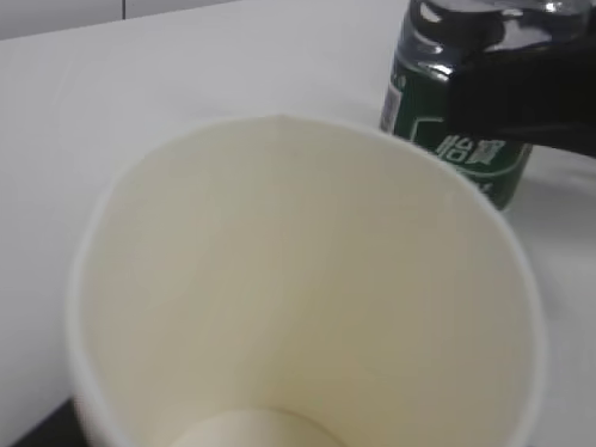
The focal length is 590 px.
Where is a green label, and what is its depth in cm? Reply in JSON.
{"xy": [415, 102], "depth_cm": 24.0}
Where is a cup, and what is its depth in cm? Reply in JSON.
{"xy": [306, 325], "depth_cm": 14.2}
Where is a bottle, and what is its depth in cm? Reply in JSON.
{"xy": [468, 8], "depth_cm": 22.2}
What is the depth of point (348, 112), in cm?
36.2
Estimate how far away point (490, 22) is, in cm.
22.0
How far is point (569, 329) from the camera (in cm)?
22.6
